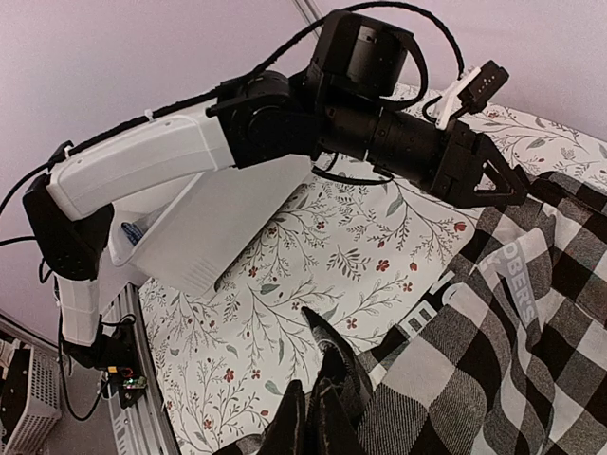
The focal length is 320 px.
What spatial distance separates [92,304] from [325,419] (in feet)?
1.396

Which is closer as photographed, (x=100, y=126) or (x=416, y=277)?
(x=416, y=277)

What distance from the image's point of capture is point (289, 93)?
0.232 metres

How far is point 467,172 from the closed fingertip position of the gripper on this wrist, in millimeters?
214

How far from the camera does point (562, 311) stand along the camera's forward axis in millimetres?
230

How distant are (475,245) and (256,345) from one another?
0.974 ft

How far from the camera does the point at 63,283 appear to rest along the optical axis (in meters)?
0.326

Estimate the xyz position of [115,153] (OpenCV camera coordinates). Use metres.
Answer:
(-0.155, -0.059, 0.229)

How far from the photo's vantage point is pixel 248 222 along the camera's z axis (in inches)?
19.32

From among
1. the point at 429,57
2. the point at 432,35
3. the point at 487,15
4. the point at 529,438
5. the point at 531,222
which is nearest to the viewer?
the point at 529,438

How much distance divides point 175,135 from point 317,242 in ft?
0.908

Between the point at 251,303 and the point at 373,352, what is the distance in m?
0.213

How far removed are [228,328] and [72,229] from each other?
26.7cm

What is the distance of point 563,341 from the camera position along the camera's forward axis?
0.713ft

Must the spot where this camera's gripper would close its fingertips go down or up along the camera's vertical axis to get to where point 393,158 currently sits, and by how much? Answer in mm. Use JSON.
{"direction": "up", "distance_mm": 109}

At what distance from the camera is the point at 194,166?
0.819 ft

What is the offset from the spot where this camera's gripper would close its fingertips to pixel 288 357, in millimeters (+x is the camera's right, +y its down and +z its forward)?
(-21, 108, 277)

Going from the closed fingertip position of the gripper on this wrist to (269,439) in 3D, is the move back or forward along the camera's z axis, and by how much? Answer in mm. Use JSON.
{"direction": "back", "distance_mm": 32}

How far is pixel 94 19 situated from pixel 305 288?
60.0 centimetres

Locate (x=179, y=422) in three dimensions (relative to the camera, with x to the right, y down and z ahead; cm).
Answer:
(-18.1, 28.4, 38.4)

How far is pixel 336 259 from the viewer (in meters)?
0.426

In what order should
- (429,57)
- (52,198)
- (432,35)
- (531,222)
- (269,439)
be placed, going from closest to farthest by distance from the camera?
(269,439), (52,198), (531,222), (432,35), (429,57)

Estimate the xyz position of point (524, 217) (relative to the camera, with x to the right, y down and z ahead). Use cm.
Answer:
(23.2, -0.9, 28.9)

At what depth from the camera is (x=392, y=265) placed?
1.230 feet

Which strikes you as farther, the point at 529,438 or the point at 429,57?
the point at 429,57

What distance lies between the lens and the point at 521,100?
1.300ft

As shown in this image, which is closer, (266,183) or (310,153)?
(310,153)
